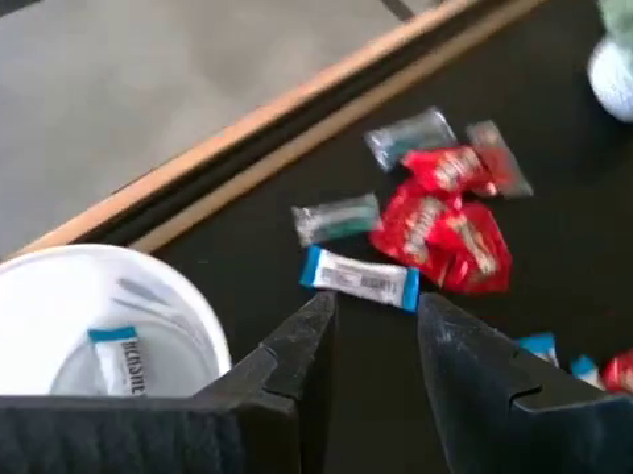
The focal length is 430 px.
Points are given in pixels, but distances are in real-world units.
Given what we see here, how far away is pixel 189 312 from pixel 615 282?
371 millimetres

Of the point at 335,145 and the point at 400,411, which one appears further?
the point at 335,145

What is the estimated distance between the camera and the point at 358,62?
16.35 inches

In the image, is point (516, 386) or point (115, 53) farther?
point (115, 53)

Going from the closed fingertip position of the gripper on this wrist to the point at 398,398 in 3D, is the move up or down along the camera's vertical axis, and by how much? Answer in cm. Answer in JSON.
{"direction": "down", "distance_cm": 10.5}

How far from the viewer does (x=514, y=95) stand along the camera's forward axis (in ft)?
1.43

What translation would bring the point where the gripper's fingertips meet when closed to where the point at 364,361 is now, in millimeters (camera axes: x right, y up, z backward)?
(21, -78, -226)

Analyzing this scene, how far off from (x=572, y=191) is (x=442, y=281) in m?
0.18

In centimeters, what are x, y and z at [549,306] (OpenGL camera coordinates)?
(20.5, -6.1, -36.1)

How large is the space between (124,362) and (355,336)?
0.17 metres

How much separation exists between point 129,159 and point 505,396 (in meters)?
1.42

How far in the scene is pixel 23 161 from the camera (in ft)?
4.24

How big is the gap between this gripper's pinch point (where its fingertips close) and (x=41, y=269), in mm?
200

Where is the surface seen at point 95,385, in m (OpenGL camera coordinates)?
(-0.143, -0.097, -0.285)

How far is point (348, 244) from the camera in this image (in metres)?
0.36

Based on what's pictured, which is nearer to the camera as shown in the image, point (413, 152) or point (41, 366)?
point (41, 366)

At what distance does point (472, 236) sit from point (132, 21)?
61.46 inches

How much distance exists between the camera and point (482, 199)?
1.278ft

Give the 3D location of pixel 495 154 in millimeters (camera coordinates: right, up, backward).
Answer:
(172, 79, -401)

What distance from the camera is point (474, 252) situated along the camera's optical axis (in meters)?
0.35

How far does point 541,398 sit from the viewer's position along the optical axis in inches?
2.22

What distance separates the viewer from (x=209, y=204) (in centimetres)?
36.3

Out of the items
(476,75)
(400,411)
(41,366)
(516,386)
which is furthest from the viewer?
(476,75)

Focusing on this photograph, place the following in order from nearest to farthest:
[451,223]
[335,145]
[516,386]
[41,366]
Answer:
[516,386]
[41,366]
[451,223]
[335,145]

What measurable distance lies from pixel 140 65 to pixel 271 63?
427 mm

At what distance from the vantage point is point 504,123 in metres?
0.42

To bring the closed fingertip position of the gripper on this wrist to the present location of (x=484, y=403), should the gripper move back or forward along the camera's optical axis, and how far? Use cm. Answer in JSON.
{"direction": "back", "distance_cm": 4.2}
